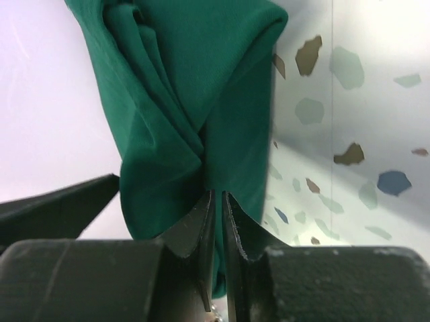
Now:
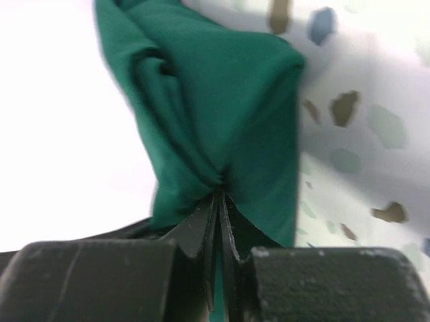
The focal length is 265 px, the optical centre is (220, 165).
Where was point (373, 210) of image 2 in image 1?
[334, 157]
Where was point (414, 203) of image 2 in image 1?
[370, 140]
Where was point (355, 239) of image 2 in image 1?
[319, 191]
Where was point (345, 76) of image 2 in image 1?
[309, 22]
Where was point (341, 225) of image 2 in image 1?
[306, 180]
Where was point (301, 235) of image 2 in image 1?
[269, 201]
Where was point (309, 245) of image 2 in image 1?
[275, 210]
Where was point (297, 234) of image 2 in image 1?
[266, 201]
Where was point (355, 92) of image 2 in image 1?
[319, 37]
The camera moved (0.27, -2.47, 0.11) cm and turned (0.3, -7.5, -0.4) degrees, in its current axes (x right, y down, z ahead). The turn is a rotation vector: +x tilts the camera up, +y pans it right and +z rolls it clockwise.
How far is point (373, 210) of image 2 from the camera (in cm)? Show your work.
Same point in image 1: (334, 157)
Lens distortion: small
With the camera's turn undone = (334, 157) rotated by (-0.3, 7.5, 0.4) degrees = (378, 159)
Shift in y = 159 - 210 = -51 px
Pixels from centre = 159 - 165 = -6 px
Depth = (focal length × move down - pixels from centre × move ahead) / shift = (265 × (-2.47) - (-6) × 0.11) / (-51) = (-654.55 - (-0.66)) / (-51) = -653.89 / (-51) = 12.8 cm
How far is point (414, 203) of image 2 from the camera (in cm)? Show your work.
Same point in image 1: (370, 140)
Lens distortion: small
With the camera's turn undone = (370, 140) rotated by (-0.3, 7.5, 0.4) degrees = (420, 140)
Shift in y = 140 - 203 = -63 px
Pixels from centre = 140 - 165 = -25 px
Depth = (focal length × move down - pixels from centre × move ahead) / shift = (265 × (-2.47) - (-25) × 0.11) / (-63) = (-654.55 - (-2.75)) / (-63) = -651.8 / (-63) = 10.3 cm
